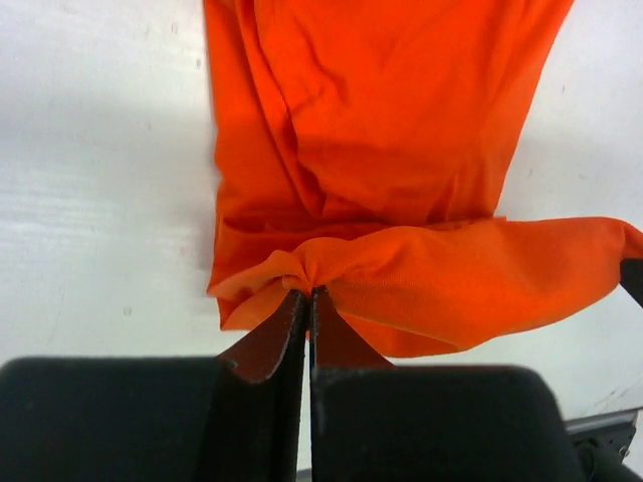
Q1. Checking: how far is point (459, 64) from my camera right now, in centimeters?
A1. 24.0 cm

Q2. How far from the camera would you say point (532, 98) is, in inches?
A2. 11.0 in

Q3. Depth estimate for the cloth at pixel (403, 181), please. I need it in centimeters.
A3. 24.5 cm

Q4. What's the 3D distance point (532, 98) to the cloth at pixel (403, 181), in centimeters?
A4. 12.4 cm

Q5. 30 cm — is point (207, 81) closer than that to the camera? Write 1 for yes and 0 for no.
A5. 1

